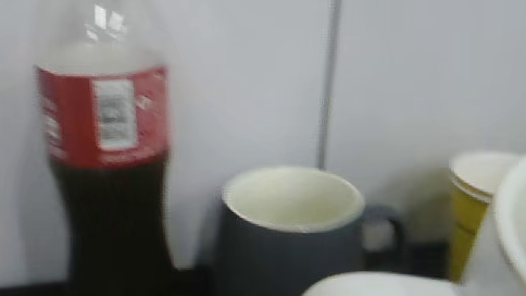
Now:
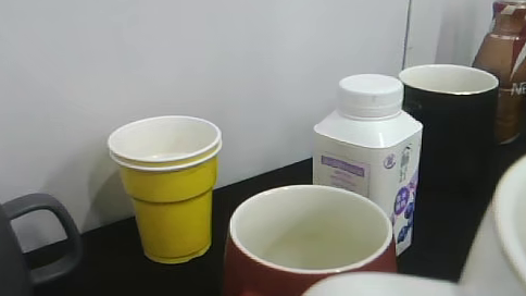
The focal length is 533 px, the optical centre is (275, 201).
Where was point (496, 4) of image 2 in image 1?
out of view
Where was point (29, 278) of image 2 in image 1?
hidden
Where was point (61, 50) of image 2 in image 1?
[423, 74]
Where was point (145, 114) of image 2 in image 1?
[473, 147]
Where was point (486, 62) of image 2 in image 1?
out of view
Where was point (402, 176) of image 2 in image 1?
out of view
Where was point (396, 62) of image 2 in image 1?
out of view
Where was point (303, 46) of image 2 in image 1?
out of view
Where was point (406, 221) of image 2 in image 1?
out of view
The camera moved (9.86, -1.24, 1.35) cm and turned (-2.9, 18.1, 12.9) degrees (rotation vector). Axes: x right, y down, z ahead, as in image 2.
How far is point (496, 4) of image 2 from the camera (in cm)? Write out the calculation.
Same point in image 1: out of view, so can't triangulate
Depth by eye ≈ 49.8 cm
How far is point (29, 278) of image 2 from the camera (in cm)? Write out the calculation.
Same point in image 1: hidden, so can't triangulate
Depth by eye ≈ 30.8 cm
